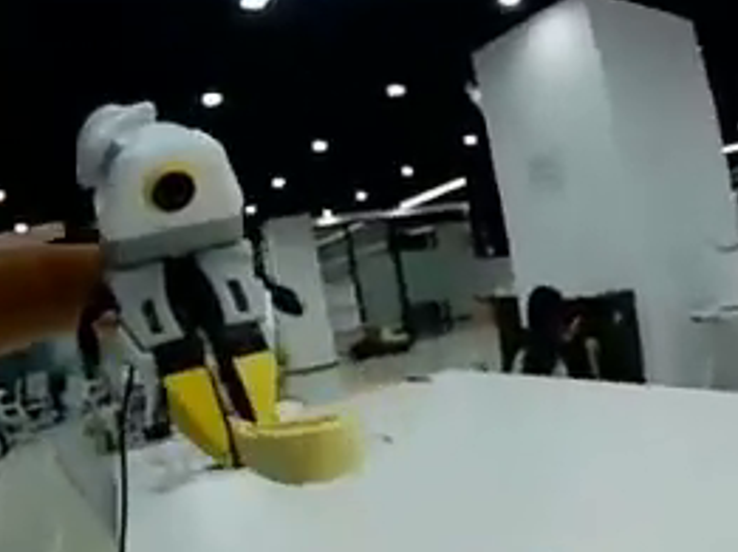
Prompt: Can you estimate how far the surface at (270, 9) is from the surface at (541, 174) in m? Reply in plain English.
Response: Measured in 3D, the distance from the surface at (541, 174) to the surface at (270, 9) is 1.81 m.

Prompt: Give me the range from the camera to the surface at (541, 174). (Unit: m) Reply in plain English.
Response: Along the camera's viewing axis, the surface at (541, 174) is 3.32 m out.

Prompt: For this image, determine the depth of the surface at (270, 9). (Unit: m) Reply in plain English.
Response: From where the picture was taken, the surface at (270, 9) is about 3.13 m away.

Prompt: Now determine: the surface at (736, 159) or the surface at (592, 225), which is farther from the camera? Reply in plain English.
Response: When the surface at (736, 159) and the surface at (592, 225) are compared by camera distance, the farther is the surface at (736, 159).

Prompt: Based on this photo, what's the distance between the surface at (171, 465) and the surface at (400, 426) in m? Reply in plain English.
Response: From the surface at (171, 465) to the surface at (400, 426) it is 0.57 m.

